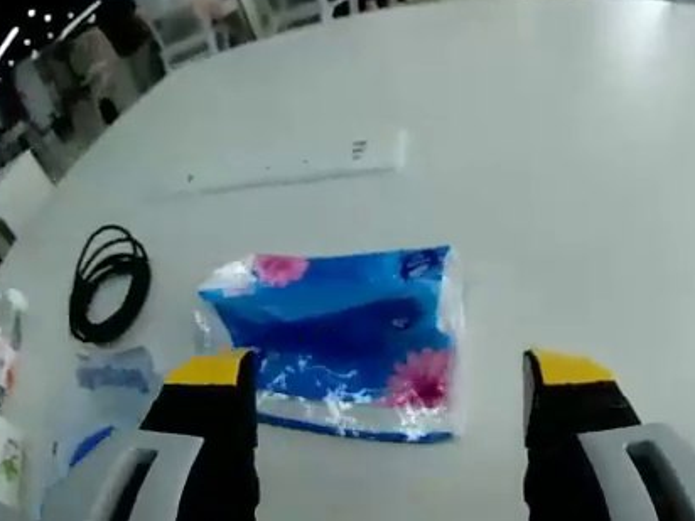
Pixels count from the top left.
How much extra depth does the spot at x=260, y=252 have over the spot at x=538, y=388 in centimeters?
17.9
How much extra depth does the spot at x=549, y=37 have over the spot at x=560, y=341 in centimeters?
21.3
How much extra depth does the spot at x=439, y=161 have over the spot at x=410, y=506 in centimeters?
13.4
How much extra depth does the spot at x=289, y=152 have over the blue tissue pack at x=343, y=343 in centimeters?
16.4
